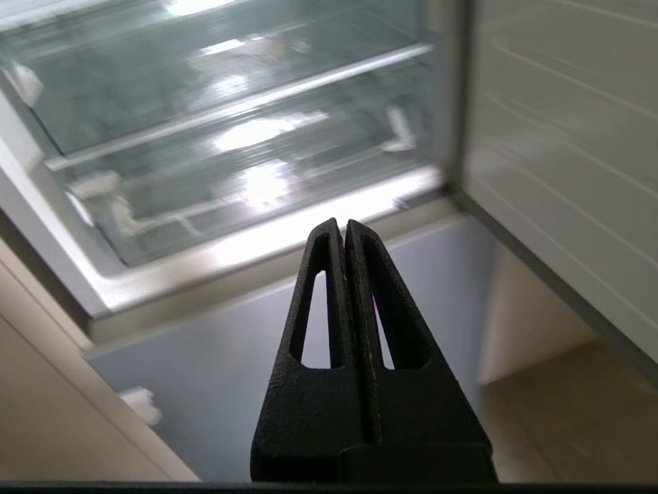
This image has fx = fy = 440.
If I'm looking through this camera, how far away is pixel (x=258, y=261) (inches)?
25.4 in

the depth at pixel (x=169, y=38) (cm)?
46.3 cm

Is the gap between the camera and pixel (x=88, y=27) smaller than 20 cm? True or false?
false

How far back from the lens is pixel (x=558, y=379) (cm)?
128.2 cm

